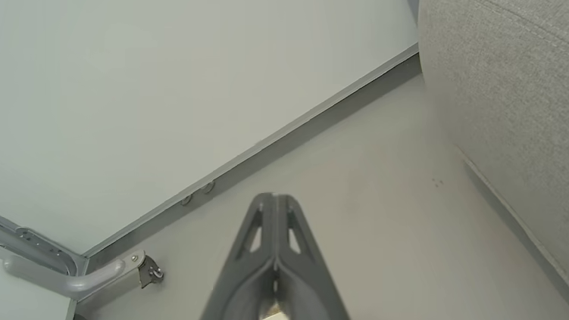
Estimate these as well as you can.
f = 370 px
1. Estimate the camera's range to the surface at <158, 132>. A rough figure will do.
0.73m.
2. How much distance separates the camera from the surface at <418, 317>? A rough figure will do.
0.49m.
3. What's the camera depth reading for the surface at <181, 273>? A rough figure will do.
0.78m.
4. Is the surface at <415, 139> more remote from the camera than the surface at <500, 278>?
Yes.
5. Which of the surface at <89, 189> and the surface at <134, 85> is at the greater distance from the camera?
The surface at <89, 189>.
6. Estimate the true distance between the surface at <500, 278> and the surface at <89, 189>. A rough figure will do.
0.76m.
